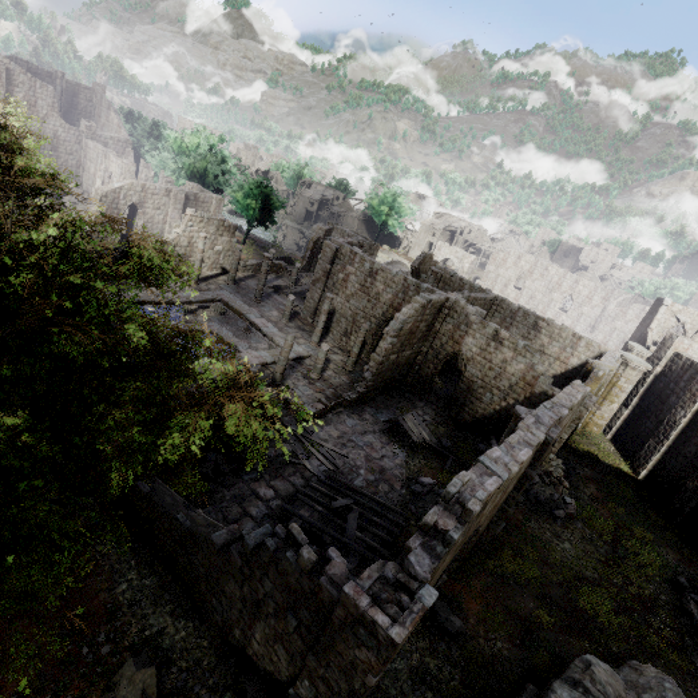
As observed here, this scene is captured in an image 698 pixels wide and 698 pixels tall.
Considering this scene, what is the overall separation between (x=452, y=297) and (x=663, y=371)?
16004mm

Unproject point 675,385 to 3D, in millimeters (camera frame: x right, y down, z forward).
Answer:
(21261, 2421, 27959)

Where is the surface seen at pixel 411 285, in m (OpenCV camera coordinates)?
(4.18, -4.27, 29.10)

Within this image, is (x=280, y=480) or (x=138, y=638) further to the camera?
(x=280, y=480)

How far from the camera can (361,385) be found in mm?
25285

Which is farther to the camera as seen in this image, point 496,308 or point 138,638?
point 496,308

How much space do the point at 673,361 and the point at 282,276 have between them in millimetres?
33306

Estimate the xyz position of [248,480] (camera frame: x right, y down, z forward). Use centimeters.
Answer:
(-407, 530, 1701)

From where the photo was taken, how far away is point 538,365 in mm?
24608

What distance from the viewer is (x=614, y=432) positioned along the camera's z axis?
31.9 meters

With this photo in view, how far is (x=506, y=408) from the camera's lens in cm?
2597

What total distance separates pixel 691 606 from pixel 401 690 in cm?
1368

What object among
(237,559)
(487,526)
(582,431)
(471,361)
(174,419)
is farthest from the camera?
(582,431)

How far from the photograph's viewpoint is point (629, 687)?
11960 mm

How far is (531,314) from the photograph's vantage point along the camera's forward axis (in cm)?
3365

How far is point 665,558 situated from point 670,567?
24.2 inches

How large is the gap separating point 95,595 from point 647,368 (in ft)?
111

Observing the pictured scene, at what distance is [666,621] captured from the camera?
16.8m

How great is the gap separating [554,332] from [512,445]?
23.4m

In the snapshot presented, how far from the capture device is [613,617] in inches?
630

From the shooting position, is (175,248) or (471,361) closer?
(471,361)

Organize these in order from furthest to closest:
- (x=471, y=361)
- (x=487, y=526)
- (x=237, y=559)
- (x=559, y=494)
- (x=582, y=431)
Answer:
(x=582, y=431)
(x=471, y=361)
(x=559, y=494)
(x=487, y=526)
(x=237, y=559)

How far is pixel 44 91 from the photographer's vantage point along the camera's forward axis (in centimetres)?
4830
